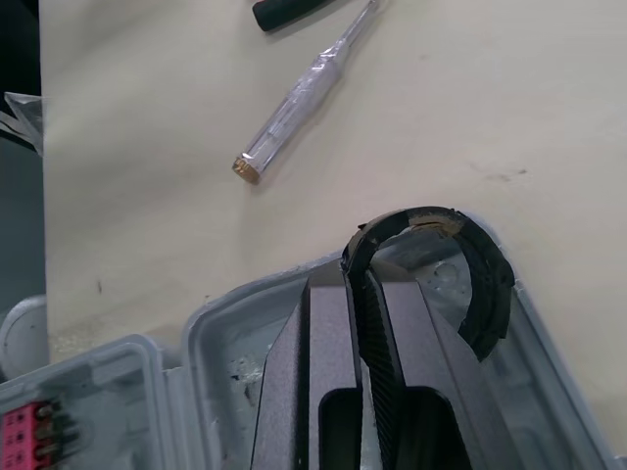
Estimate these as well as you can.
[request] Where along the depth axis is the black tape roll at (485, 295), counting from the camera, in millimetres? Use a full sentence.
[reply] The distance between the lens and the black tape roll at (485, 295) is 104 millimetres.
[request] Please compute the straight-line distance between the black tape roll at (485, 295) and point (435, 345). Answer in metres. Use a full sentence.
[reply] The distance separating the black tape roll at (485, 295) and point (435, 345) is roughly 0.046 metres.
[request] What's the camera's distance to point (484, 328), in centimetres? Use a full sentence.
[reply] The z-distance from the camera to point (484, 328) is 10.6 centimetres.
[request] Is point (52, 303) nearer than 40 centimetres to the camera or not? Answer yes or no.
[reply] Yes
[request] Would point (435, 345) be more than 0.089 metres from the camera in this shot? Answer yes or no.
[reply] No
